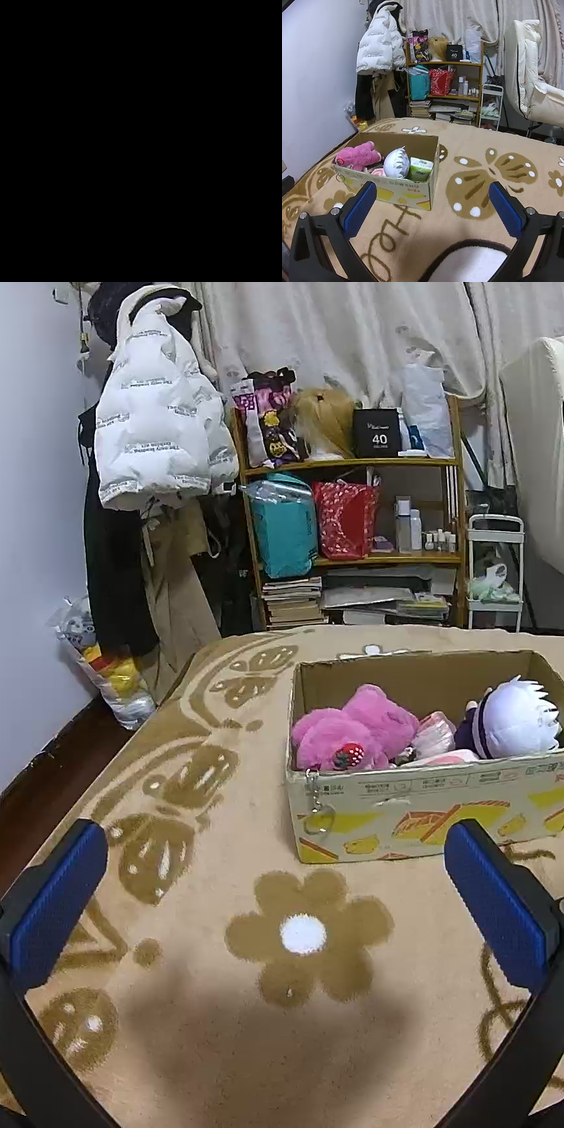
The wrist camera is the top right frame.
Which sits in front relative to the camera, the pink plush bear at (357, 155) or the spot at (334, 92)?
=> The pink plush bear at (357, 155)
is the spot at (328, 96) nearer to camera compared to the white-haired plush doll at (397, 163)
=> No
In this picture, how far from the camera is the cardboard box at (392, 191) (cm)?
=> 25.5 centimetres
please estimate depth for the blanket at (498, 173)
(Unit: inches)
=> 13.6 inches
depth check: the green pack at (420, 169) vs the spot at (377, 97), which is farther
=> The spot at (377, 97)
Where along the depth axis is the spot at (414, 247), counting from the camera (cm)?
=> 20.2 centimetres
